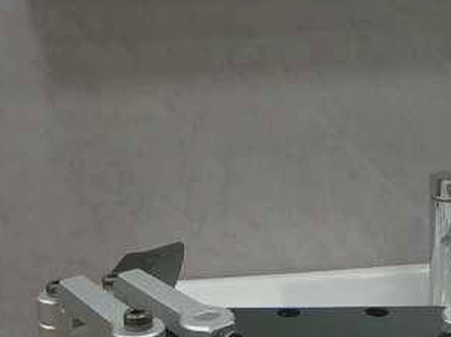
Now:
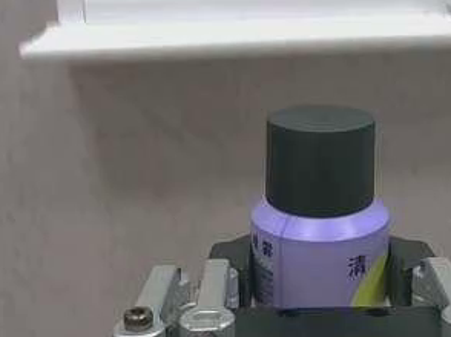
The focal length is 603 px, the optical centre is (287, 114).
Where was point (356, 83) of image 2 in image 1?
[236, 2]
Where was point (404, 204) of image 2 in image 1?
[282, 104]
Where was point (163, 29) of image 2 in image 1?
out of view
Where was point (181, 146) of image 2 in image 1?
[104, 48]
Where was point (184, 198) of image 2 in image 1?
[106, 88]
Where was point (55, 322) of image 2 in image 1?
[9, 183]
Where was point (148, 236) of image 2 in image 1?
[79, 117]
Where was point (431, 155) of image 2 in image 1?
[298, 59]
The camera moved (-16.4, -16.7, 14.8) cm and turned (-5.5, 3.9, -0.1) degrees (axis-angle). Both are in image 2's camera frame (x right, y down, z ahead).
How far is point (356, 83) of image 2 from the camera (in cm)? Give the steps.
In image 1: (236, 2)
Lens distortion: small
Corrected for the turn = (236, 2) rotated by (5.5, -3.9, 0.1) degrees = (193, -61)
Disparity in x = 193 − 356 = -163 px
Pixels from centre = 193 − 287 = -94 px
Depth = (focal length × move right − pixels from centre × move ahead) / disparity = (603 × (-16.4) − (-94) × 14.8) / (-163) = (-9889.2 − (-1391.2)) / (-163) = -8498 / (-163) = 52.1 cm
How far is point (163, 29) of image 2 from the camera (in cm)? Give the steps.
In image 1: out of view, so can't triangulate
Depth by eye ≈ 40.1 cm
